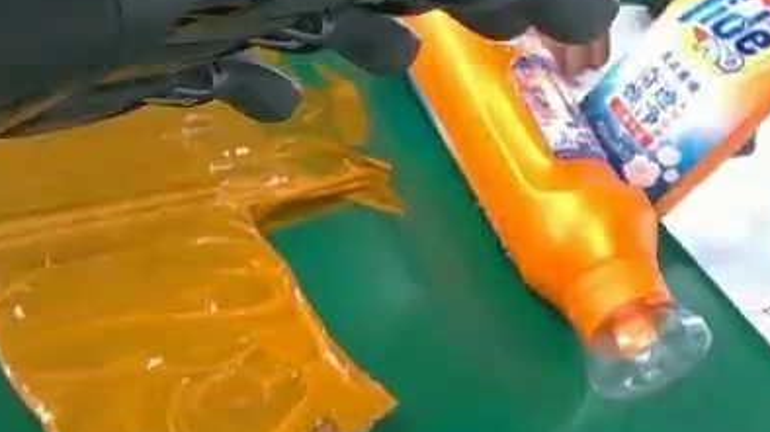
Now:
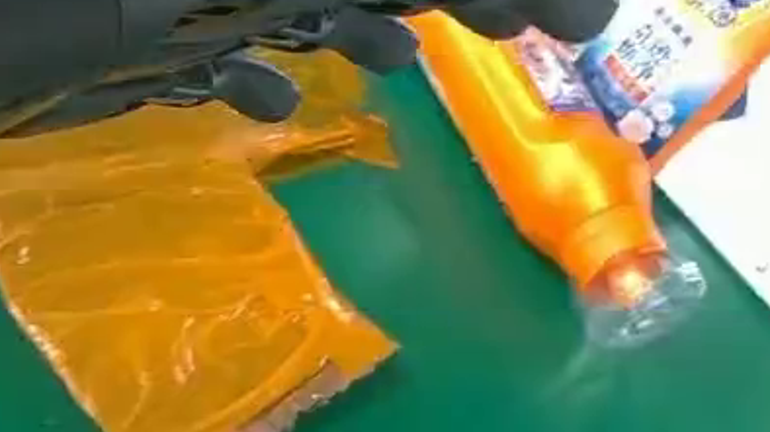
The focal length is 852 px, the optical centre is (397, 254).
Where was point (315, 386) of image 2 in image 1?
out of view
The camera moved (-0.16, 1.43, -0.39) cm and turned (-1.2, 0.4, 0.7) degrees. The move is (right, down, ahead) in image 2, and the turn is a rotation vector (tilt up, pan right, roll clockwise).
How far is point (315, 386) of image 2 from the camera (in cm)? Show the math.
Same point in image 1: out of view, so can't triangulate
Estimated depth ≈ 30.0 cm
